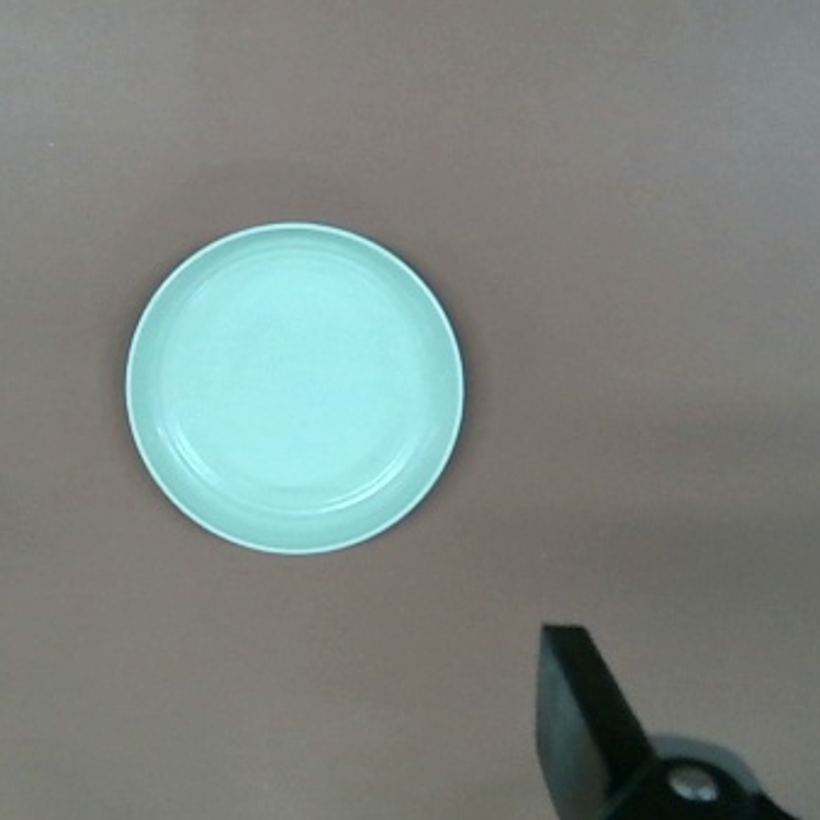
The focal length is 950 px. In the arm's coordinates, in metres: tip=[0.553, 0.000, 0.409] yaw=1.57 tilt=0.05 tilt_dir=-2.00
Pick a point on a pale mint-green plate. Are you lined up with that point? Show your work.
Pale mint-green plate: at (295, 358)
Spot straight below the gripper: (337, 337)
Offset right in the image ≈ -0.025 m
Offset up in the image ≈ -0.013 m
Image right, in the arm's axes = (cos(yaw), sin(yaw)) = (cos(1.57), sin(1.57)) = (0.001, 1.000)
Image up, in the arm's axes = (-sin(yaw), cos(yaw)) = (-1.000, 0.001)
Move = offset right * image right + offset up * image up = -0.025 * (0.001, 1.000) + (-0.013) * (-1.000, 0.001) = (0.013, -0.025) m
New position = tip + move = (0.553, 0.000) + (0.013, -0.025) = (0.566, -0.025) m
Distance to move = sqrt(0.013^2 + (-0.025)^2) = 0.028 m
Lined up (within 0.02 m)? 0.028 >= 0.02, so no
